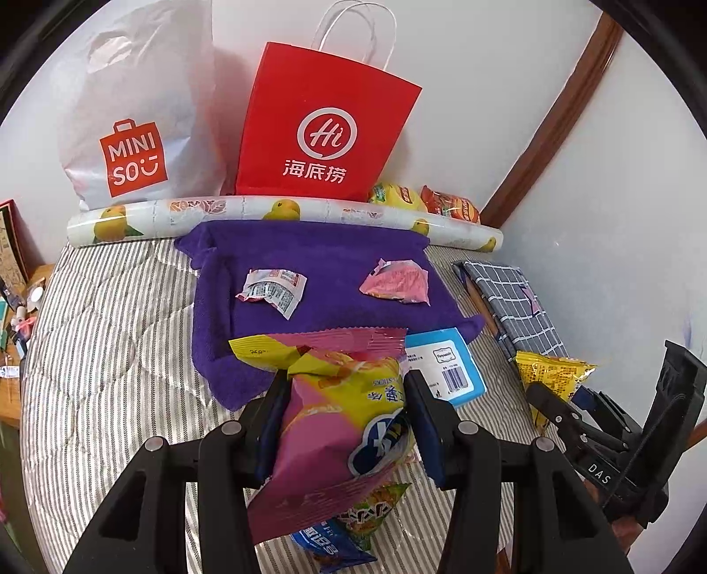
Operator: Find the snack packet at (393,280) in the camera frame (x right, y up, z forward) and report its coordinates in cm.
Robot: 6.0, 3.6, 36.0
